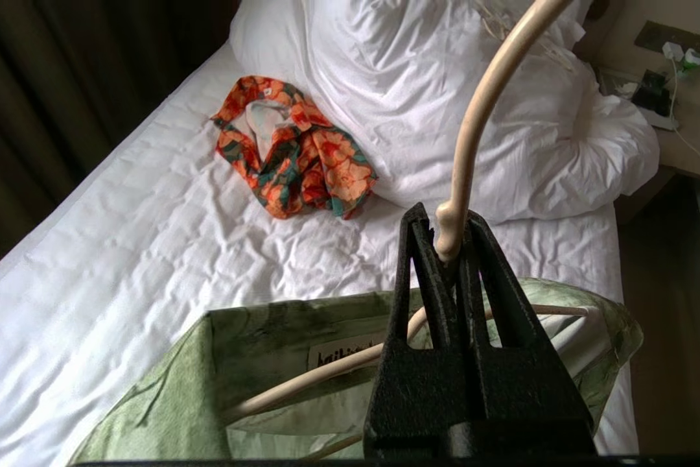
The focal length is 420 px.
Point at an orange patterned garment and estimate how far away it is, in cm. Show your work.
Position in the image: (292, 149)
Edge pixels: (254, 195), (326, 117)
Size in pixels = sqrt((326 - 254)**2 + (195 - 117)**2) = 106 px
Real size ~ 23.4 cm
Depth = focal length * real size / size in pixels = 420 * 23.4 / 106 = 92.7 cm
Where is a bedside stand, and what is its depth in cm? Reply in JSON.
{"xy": [684, 142], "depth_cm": 146.3}
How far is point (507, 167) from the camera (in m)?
0.883
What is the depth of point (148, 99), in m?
1.701
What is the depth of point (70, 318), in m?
0.685
